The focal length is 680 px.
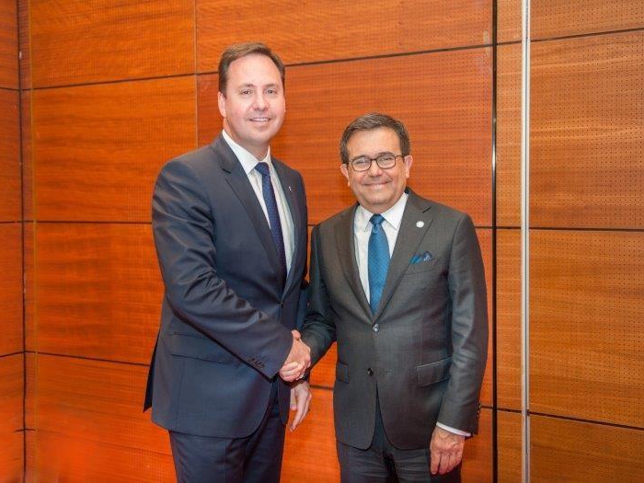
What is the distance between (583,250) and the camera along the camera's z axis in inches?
102

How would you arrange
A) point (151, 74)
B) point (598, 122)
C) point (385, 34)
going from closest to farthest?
point (598, 122) < point (385, 34) < point (151, 74)

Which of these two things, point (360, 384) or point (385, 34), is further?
point (385, 34)

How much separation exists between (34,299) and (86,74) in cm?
131

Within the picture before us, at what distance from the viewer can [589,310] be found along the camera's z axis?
2575 millimetres

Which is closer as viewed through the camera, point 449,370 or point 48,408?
point 449,370

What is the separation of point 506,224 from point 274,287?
45.9 inches

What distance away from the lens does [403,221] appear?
2.00m

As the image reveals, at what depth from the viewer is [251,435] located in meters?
2.15

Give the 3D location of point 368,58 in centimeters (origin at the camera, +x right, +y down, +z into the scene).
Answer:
(21, -82, 302)

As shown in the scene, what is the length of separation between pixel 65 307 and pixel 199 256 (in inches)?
87.3

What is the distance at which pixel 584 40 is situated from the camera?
2544 millimetres

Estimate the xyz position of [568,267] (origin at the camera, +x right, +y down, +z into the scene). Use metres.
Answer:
(0.95, 0.10, 2.60)

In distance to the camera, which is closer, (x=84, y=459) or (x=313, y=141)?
(x=313, y=141)

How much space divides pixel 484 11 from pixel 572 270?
1.11 m

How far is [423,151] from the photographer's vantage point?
9.61 feet

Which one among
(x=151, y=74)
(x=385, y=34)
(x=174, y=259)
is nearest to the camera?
(x=174, y=259)

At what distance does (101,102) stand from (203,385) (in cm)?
216

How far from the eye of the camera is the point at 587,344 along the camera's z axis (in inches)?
102

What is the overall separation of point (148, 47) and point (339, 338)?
215 cm

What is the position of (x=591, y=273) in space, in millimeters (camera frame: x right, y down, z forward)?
(1030, 123, 2577)

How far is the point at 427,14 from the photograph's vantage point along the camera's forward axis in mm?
2892

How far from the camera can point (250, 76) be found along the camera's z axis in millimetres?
2122
